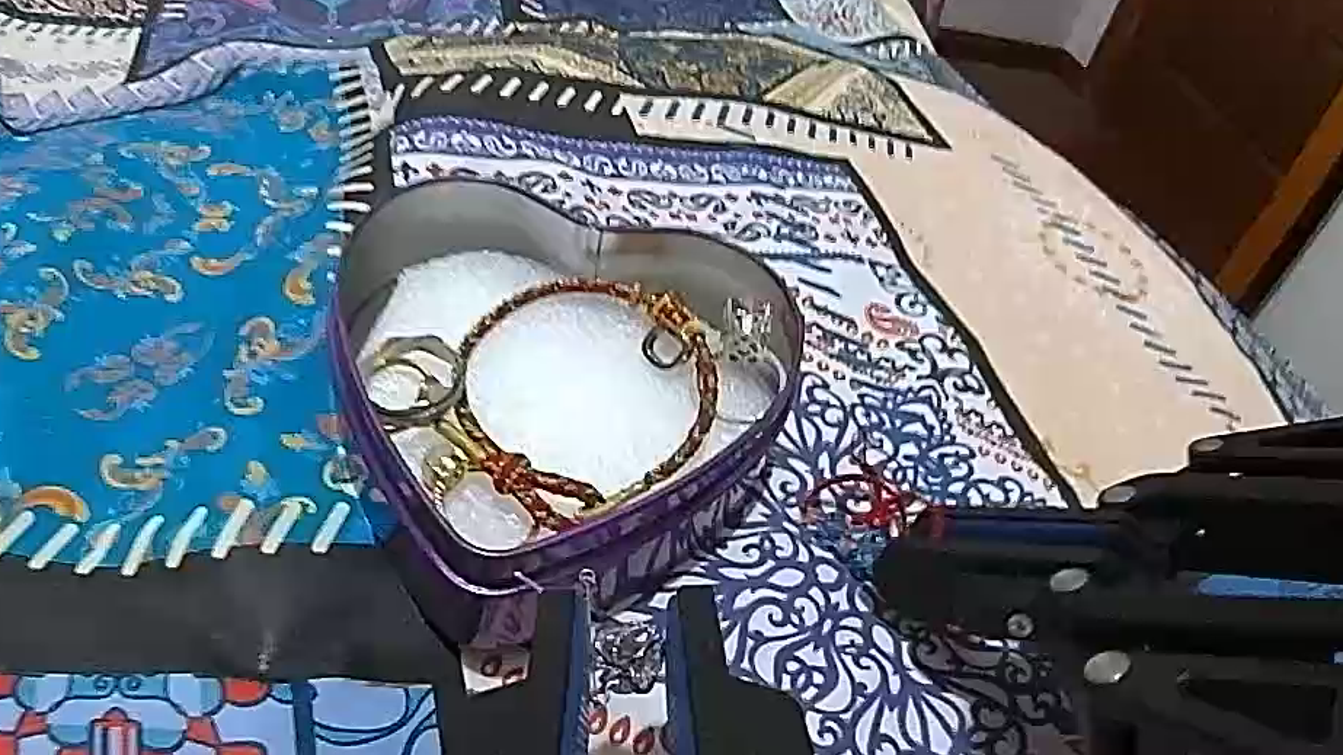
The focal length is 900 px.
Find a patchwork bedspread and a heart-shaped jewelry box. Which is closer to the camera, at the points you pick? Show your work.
Patchwork bedspread: pixel (189, 9), depth ≈ 40.2 cm
Heart-shaped jewelry box: pixel (722, 298), depth ≈ 20.1 cm
Comparison: 20.1 < 40.2
Closer to the camera: heart-shaped jewelry box
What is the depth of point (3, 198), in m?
0.208
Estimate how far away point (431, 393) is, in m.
0.174
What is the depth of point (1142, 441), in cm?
25.3
